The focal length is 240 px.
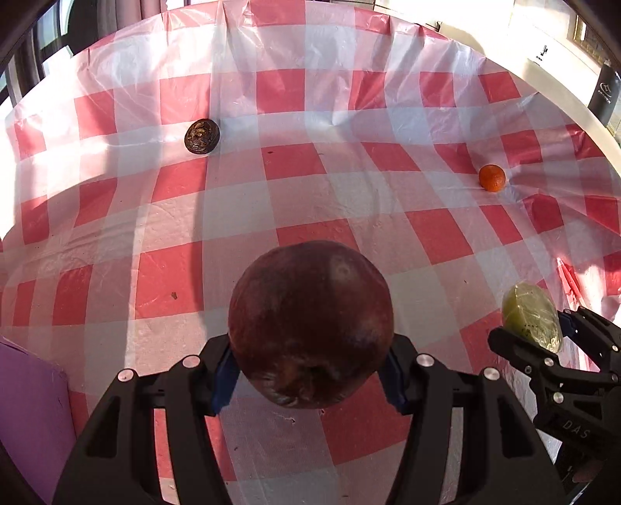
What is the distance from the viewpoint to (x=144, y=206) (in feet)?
0.600

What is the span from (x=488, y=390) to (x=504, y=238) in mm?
226

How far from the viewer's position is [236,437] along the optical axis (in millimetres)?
103

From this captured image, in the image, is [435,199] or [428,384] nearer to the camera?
[428,384]

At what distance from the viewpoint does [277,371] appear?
6.7 cm

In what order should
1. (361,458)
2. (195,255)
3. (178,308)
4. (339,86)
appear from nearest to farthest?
(361,458)
(178,308)
(195,255)
(339,86)

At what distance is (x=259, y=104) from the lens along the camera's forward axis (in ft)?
0.748

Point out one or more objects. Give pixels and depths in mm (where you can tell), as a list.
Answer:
- small dark shrivelled fruit (202, 136): 206 mm
- purple box (31, 420)
- small orange (492, 178): 223 mm
- big dark red fruit (311, 323): 66 mm

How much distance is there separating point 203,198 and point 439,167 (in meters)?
0.265

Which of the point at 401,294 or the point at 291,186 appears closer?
the point at 401,294

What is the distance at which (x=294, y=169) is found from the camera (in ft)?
0.712

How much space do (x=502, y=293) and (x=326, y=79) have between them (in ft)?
0.950

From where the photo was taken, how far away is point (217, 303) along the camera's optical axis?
14.5 centimetres

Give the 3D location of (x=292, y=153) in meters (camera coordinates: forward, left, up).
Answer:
(0.231, 0.017, 0.105)

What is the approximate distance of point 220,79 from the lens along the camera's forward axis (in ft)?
0.618

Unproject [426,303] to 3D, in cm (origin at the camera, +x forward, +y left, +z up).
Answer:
(15.6, -8.4, -3.4)

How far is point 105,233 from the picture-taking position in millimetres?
164

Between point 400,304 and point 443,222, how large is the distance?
0.101 meters
